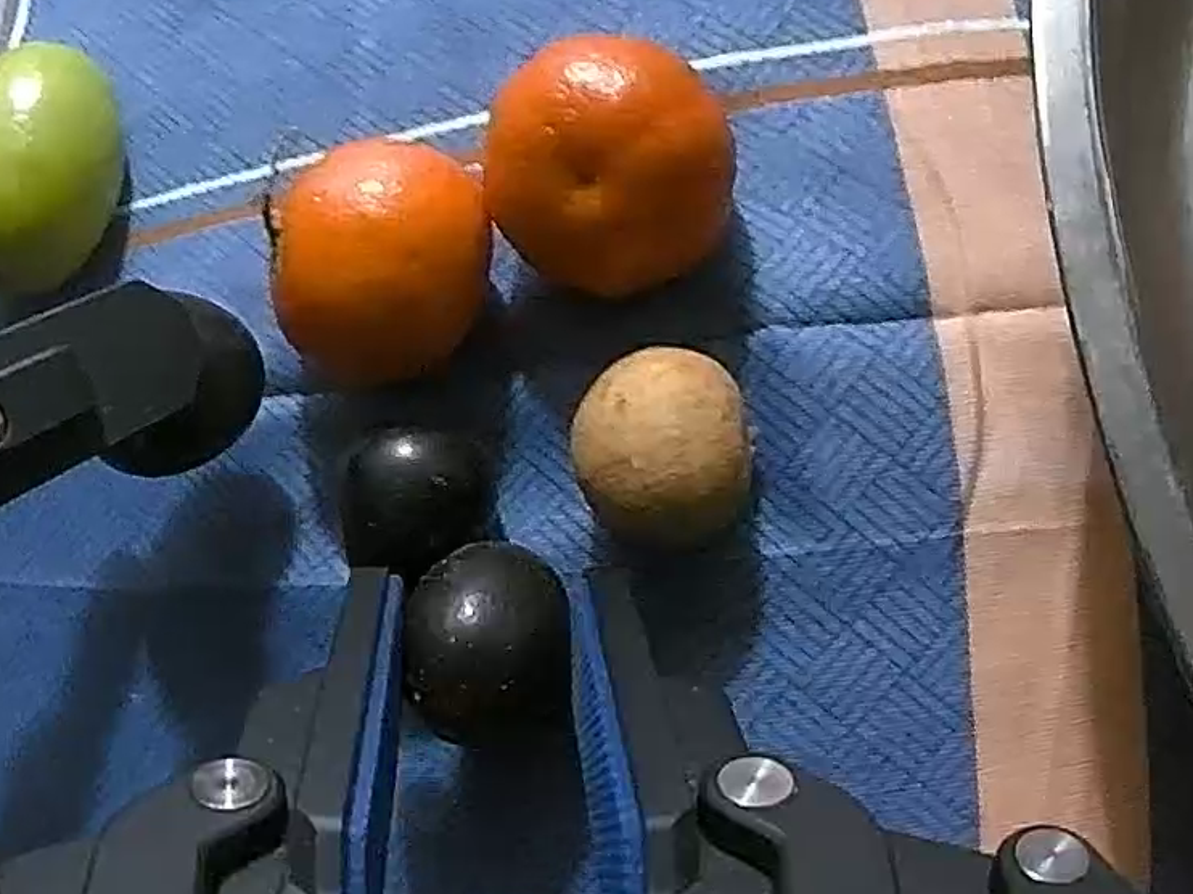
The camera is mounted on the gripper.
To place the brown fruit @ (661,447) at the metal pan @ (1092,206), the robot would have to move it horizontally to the right in the image.
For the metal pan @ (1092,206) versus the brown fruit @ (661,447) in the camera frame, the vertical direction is up.
